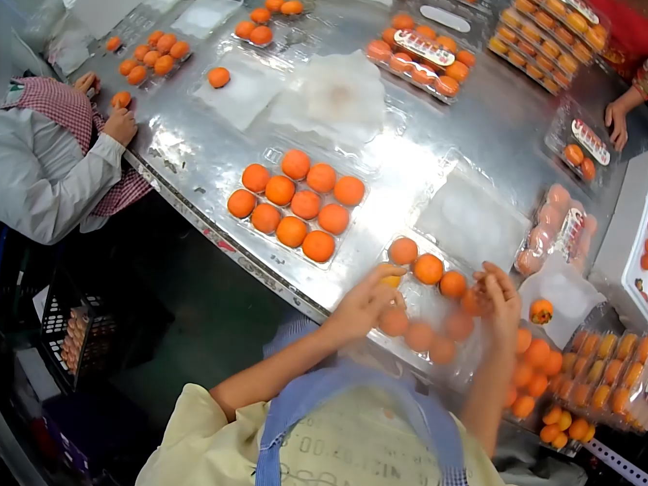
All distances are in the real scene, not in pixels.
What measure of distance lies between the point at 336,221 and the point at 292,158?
0.136 metres

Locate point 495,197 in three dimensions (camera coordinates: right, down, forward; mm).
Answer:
(309, -83, 476)

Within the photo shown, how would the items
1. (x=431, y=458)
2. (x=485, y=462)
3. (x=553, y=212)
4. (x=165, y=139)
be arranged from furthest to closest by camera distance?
(x=165, y=139) → (x=553, y=212) → (x=485, y=462) → (x=431, y=458)

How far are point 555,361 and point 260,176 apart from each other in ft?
2.173

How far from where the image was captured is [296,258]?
523 millimetres

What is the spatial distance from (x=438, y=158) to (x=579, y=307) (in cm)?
42.8

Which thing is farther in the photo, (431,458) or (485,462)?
(485,462)

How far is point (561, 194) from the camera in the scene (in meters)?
0.452

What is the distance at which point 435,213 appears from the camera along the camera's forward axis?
20.07 inches

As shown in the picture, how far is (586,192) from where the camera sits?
49.5 centimetres

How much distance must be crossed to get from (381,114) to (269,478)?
0.578 metres

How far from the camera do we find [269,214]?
0.506 m

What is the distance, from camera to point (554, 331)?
0.442 meters

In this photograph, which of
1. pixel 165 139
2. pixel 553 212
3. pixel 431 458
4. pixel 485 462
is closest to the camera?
pixel 431 458

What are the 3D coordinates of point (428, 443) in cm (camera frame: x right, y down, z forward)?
(9.5, 19.8, 23.1)

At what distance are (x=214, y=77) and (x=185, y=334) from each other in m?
1.196

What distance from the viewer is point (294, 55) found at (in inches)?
22.12

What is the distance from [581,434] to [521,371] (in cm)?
27.8

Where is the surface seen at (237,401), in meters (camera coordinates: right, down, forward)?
(-0.116, 0.200, 0.334)

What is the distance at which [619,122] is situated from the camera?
450 millimetres

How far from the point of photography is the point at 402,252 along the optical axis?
49.2 centimetres

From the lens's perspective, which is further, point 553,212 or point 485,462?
point 553,212
